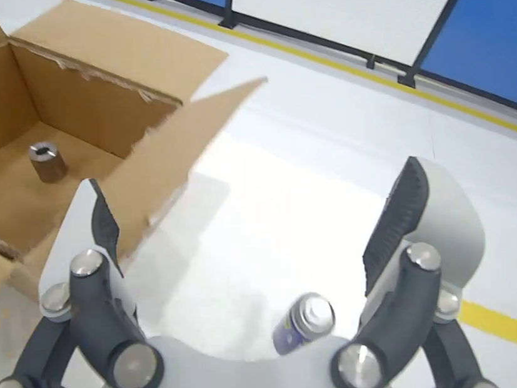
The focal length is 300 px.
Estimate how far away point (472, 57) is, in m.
1.99
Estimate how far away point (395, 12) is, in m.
2.00
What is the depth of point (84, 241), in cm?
8.9
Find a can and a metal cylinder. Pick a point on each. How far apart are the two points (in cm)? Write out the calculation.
Can: pixel (305, 321), depth ≈ 27.5 cm
Metal cylinder: pixel (48, 161), depth ≈ 41.0 cm
Difference across the image ≈ 35.9 cm
Depth difference = 41.0 - 27.5 = 13.5 cm
Straight-line distance = sqrt(difference across the image^2 + depth difference^2) = sqrt(35.9^2 + 13.5^2) = 38.4 cm
